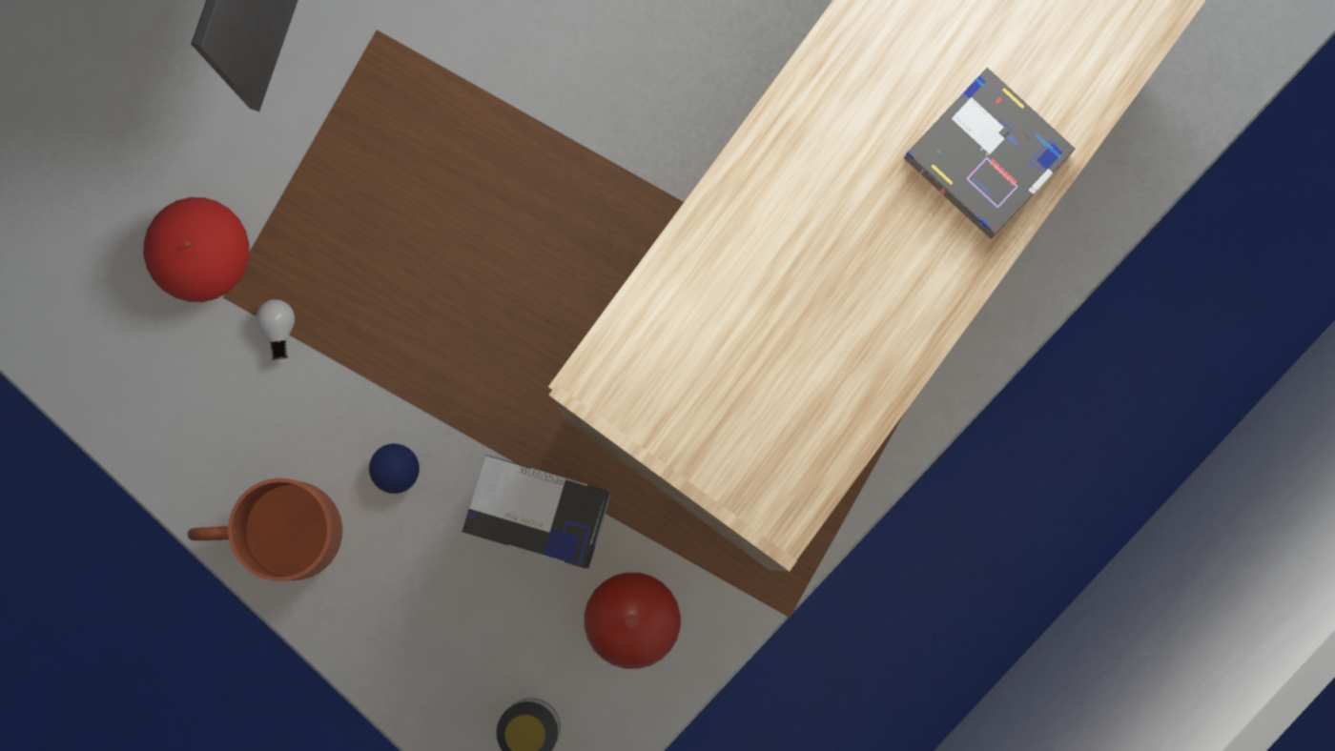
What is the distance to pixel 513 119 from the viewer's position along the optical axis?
2.80 meters

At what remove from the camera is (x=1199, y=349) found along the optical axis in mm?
3703

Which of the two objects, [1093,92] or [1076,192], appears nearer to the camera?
[1093,92]

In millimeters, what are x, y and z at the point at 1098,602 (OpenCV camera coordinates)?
(425, 225, 3481)

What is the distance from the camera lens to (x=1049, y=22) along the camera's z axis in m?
2.35

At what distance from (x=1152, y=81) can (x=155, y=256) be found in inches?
31.42

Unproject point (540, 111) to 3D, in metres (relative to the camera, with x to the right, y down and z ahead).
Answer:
(-0.101, -0.210, 2.802)

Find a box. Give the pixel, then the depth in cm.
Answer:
(536,512), 262.6 cm

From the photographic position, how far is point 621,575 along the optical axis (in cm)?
273.7

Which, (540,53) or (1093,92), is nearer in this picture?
(1093,92)

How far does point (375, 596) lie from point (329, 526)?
114 millimetres

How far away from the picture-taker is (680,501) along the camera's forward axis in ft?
8.76

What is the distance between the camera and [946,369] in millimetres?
2791

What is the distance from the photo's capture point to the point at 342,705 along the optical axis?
144.99 inches

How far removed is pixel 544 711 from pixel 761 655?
39.92 inches

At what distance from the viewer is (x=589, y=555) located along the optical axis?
2.67 meters

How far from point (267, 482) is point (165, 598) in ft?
3.39
